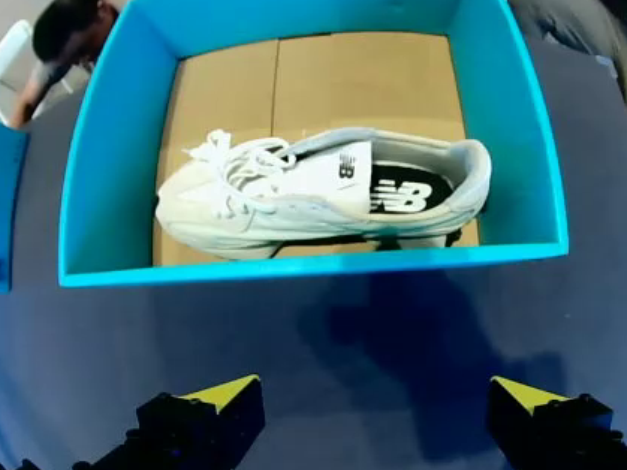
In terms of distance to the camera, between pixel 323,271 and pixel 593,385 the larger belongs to pixel 593,385.
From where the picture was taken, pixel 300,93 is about 33.2 centimeters away.
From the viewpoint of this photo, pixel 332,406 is 28.6 centimeters away.
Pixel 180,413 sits 6.8 centimeters from the camera.
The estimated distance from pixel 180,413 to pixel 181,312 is 27.8 centimeters.
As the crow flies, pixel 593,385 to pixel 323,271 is 38.2 centimeters.
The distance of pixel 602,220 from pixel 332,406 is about 39.6 centimeters.
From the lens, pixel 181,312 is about 32.0 centimeters away.
